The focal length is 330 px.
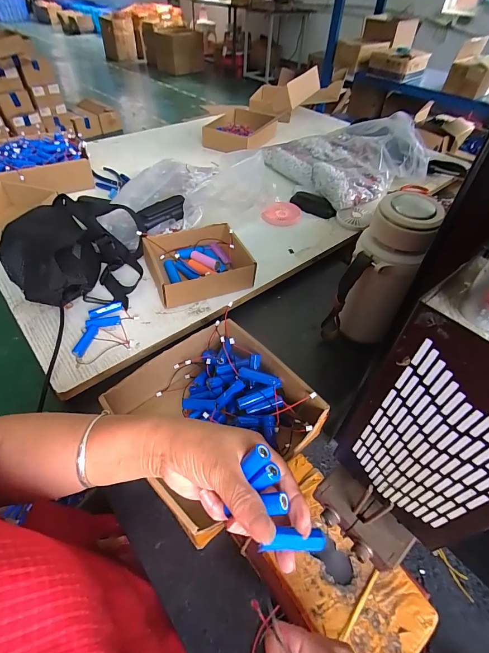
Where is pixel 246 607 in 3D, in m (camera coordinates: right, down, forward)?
(0.001, 0.266, 0.312)

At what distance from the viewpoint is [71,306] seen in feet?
1.739

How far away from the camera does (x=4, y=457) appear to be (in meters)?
0.284

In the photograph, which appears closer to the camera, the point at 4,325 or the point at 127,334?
the point at 127,334

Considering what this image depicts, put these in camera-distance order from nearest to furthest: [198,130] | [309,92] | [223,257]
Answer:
[223,257]
[309,92]
[198,130]

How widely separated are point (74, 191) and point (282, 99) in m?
0.842

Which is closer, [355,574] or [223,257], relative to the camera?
[355,574]

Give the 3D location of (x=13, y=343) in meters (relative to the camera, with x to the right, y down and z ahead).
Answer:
(-1.051, 0.075, 1.481)

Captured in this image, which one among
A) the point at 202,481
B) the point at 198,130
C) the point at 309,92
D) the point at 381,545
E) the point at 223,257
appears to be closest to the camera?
the point at 381,545

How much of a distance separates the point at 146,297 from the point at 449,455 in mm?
503

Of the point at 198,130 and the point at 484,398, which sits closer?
the point at 484,398

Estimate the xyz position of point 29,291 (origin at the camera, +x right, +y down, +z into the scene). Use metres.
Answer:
(-0.315, -0.051, 0.477)

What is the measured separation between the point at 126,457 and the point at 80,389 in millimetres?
210

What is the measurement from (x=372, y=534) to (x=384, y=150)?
86.4cm

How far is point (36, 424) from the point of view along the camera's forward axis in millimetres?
306

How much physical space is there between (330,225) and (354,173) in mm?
153

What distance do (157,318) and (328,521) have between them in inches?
15.58

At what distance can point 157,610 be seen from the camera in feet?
1.054

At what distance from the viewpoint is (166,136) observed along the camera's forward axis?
1.101 metres

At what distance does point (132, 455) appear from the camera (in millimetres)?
265

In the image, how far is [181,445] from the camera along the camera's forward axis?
0.248 metres

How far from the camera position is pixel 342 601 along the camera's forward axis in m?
0.245

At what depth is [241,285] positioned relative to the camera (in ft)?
1.856
